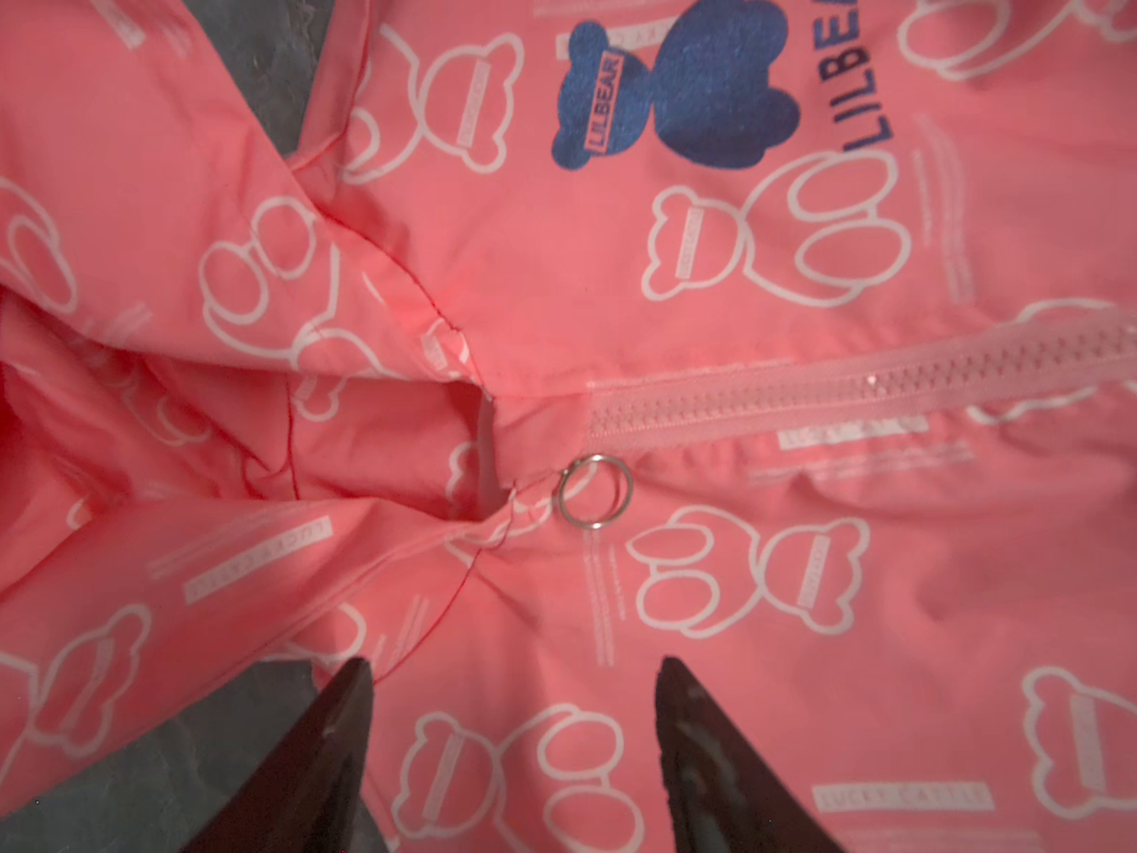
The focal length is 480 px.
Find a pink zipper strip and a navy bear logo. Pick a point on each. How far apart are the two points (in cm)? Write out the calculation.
Pink zipper strip: at (1022, 360), depth ≈ 11.7 cm
Navy bear logo: at (724, 116), depth ≈ 13.1 cm
Gap across the image ≈ 9.3 cm
Depth gap = 13.1 - 11.7 = 1.4 cm
Straight-line distance = √(gap across the image² + depth gap²) = √(9.3² + 1.4²) = 9.4 cm
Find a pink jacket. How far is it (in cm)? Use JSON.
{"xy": [781, 250], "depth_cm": 12.9}
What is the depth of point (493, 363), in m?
0.14
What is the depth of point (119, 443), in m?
0.16
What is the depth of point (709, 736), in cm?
6.3
